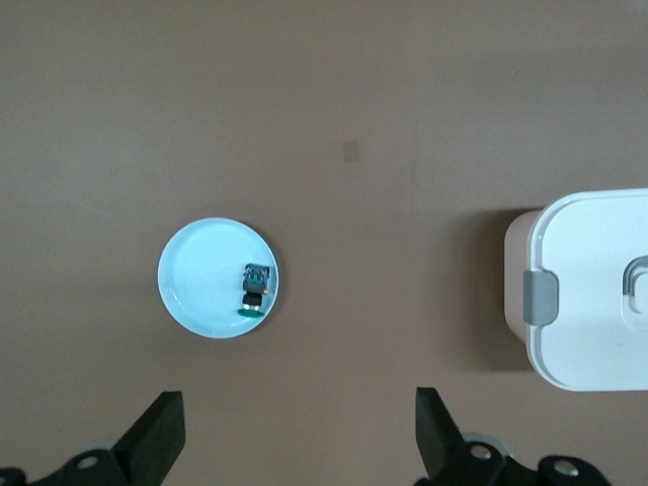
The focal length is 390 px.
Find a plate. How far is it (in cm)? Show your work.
Pixel: (206, 257)
Edges: (158, 277), (277, 277)
Size in the image = 277 - 158 = 119 px
Real size ≈ 18.3 cm
Distance = focal length × real size / size in the image = 390 × 18.3 / 119 = 60.0 cm
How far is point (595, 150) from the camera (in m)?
0.581
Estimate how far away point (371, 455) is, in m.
0.636
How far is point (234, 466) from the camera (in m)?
0.643
